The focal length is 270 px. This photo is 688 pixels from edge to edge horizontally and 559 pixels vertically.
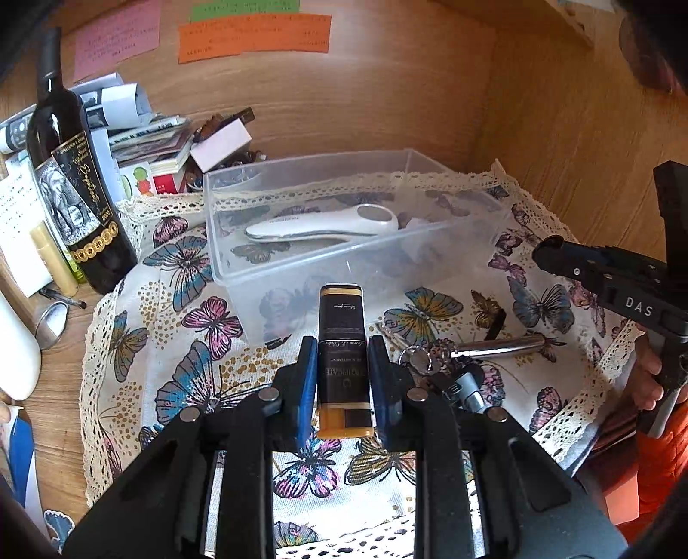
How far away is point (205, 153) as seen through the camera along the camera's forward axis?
9.98 inches

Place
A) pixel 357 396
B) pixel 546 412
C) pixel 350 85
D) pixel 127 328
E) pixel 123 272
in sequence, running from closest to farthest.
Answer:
pixel 357 396 < pixel 546 412 < pixel 127 328 < pixel 123 272 < pixel 350 85

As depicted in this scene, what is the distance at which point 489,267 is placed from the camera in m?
0.27

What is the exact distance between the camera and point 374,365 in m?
0.10

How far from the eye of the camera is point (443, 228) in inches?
7.05

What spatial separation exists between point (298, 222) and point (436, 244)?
0.418 ft

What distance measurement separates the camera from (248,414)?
0.07m

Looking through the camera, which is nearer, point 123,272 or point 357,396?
point 357,396

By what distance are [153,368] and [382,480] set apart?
17.1 cm

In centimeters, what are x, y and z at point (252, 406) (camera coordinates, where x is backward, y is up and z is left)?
(-7.0, -3.9, 2.8)

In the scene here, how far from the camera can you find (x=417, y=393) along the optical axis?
0.08m

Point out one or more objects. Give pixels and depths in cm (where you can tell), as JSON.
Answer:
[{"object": "dark flat lighter", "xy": [342, 344], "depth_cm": 11.5}, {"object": "clear plastic bin", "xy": [300, 275]}]

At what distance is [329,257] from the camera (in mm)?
145

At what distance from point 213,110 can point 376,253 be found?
0.32m

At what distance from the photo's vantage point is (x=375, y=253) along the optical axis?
0.537 ft

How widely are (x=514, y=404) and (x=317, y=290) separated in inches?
6.72

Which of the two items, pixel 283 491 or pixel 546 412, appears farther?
pixel 546 412

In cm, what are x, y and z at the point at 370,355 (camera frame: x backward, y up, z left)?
(-10.5, -3.2, -1.1)
